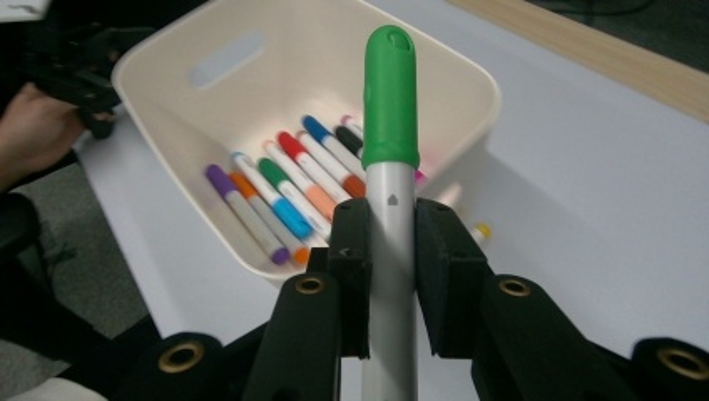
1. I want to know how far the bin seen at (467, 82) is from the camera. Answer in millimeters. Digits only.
233
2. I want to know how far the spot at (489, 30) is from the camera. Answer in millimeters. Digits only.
440
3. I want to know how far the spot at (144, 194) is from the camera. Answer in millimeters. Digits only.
409
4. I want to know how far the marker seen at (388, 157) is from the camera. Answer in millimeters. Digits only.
106
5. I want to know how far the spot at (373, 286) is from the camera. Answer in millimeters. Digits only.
93
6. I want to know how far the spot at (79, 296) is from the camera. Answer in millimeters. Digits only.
1160
